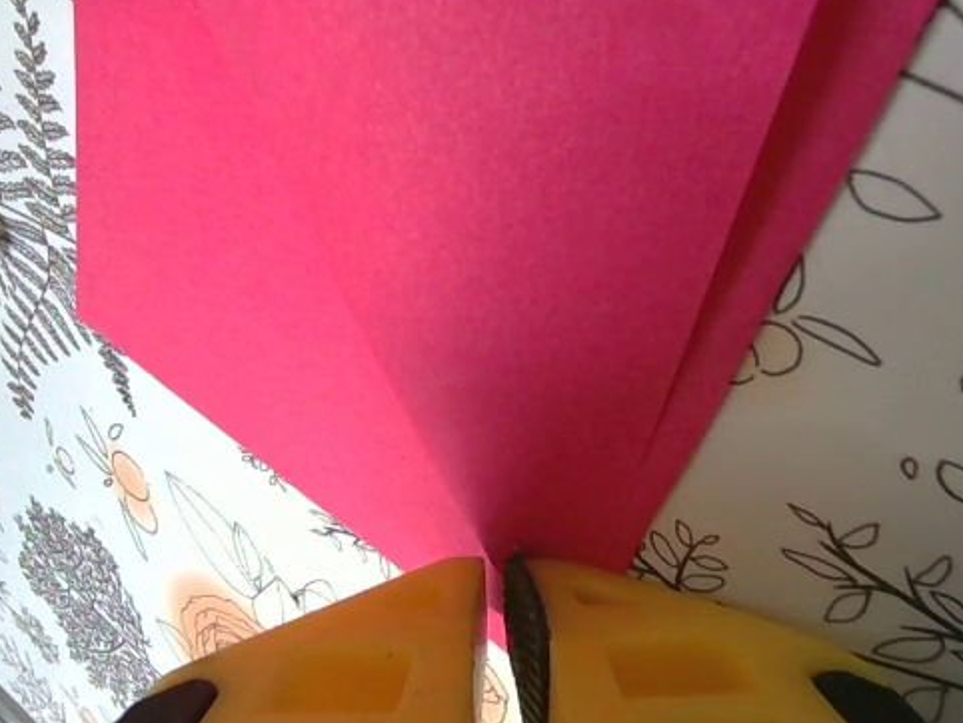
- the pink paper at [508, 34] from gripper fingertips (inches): 2.5
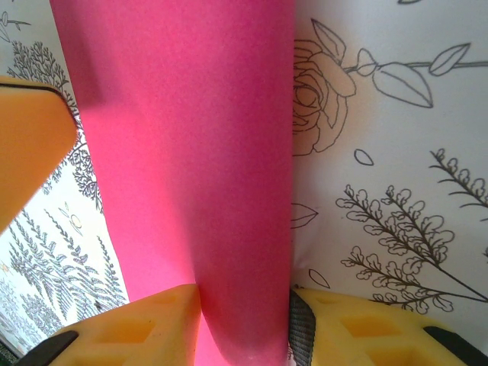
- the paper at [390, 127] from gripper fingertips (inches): 2.5
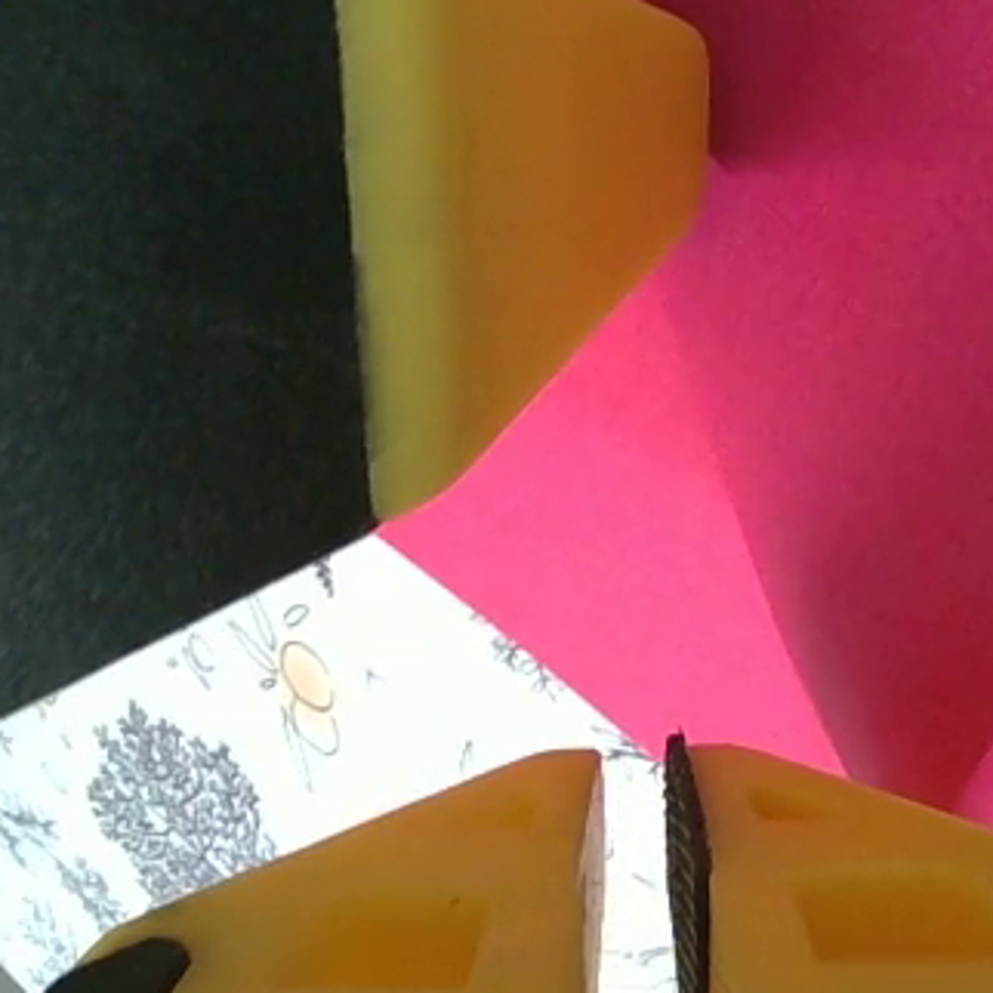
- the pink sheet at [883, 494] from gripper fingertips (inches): 1.2
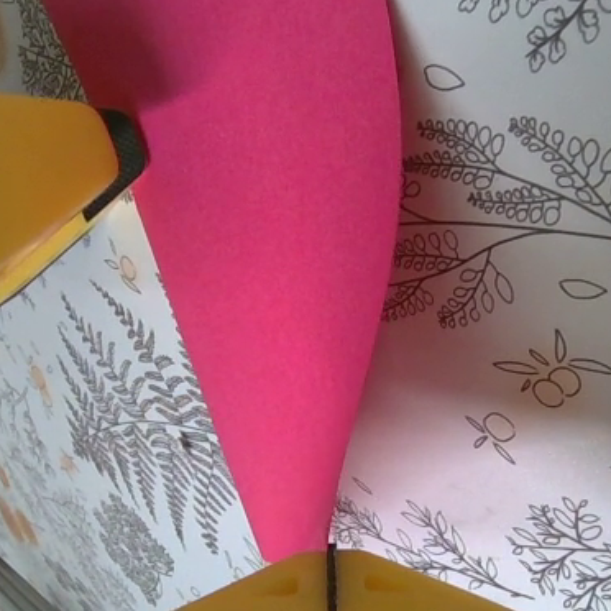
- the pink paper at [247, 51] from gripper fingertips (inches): 3.7
